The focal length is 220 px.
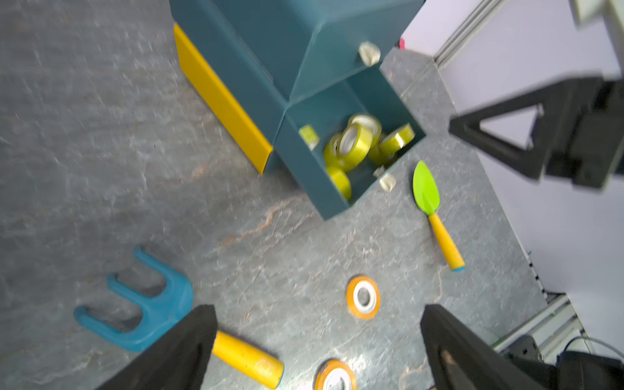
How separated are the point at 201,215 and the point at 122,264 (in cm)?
9.1

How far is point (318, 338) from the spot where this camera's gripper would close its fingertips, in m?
0.231

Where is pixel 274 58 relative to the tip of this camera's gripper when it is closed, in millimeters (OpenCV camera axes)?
(-35, -159, 94)

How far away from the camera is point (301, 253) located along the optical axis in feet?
1.041

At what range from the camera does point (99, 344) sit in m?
0.212

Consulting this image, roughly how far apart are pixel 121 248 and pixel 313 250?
23.0 centimetres

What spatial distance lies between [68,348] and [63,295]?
0.152ft

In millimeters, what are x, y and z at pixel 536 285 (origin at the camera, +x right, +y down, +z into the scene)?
(509, 201, 502)

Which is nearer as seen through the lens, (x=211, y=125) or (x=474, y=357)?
(x=474, y=357)

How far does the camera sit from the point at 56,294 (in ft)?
0.700

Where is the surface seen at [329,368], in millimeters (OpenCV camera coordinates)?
(18, 206, 273)

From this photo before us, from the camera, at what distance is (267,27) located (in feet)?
0.578

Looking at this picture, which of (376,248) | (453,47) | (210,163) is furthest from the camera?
(453,47)

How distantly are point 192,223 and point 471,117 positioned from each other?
0.317 m

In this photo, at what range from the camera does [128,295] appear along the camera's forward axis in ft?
0.718

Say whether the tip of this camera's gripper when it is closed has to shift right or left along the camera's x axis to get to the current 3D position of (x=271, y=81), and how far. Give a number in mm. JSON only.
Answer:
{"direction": "left", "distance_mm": 41}

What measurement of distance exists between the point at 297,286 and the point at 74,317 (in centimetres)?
22.5

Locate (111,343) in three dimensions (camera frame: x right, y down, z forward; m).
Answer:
(-0.200, 0.140, 0.216)

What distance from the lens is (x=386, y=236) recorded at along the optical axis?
38.7 cm

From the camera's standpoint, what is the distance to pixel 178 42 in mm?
293

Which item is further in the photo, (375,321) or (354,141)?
(375,321)

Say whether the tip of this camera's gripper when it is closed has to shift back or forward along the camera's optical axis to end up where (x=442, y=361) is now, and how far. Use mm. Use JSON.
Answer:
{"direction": "back", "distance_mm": 18}

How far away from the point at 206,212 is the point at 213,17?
0.205 metres

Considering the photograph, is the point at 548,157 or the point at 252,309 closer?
the point at 548,157

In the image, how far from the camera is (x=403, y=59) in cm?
63.4

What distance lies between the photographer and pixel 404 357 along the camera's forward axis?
322 millimetres

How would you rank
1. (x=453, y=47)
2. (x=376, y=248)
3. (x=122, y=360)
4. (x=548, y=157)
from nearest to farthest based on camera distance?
(x=548, y=157) < (x=122, y=360) < (x=376, y=248) < (x=453, y=47)
